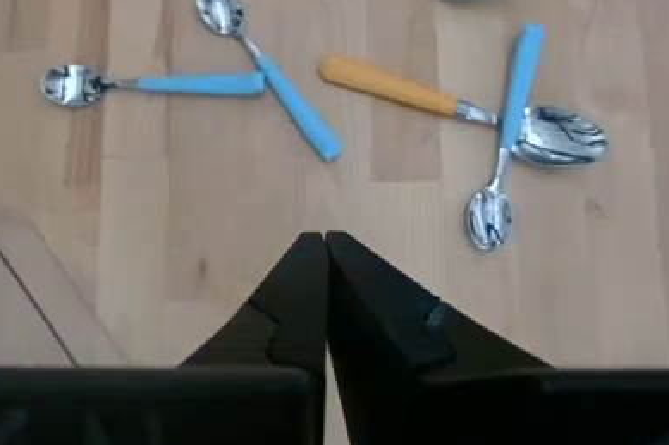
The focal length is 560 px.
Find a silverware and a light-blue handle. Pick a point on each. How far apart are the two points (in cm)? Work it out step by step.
Silverware: at (220, 9), depth ≈ 39.0 cm
Light-blue handle: at (530, 42), depth ≈ 37.6 cm
Offset in the image plane ≈ 21.3 cm
Depth offset = 39.0 - 37.6 = 1.4 cm
Total distance = √(offset in the image plane² + depth offset²) = √(21.3² + 1.4²) = 21.3 cm
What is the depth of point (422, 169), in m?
0.377
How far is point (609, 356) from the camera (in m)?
0.352
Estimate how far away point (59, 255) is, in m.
0.381
